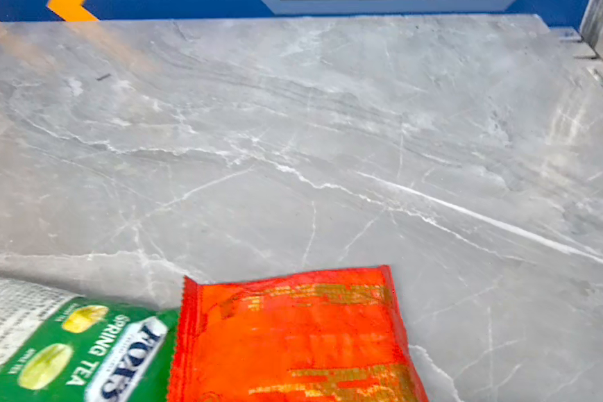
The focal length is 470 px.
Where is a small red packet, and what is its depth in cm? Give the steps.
Position in the image: (298, 374)
Edges: (169, 390), (409, 356)
Apparent size = √((409 − 169)² + (390 − 356)²) = 242 px
Real size ≈ 9.2 cm
Distance from the camera = focal length × real size / apparent size = 470 × 9.2 / 242 = 17.9 cm
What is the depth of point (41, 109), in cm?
30.9
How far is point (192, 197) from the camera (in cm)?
26.1
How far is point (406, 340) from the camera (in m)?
0.205
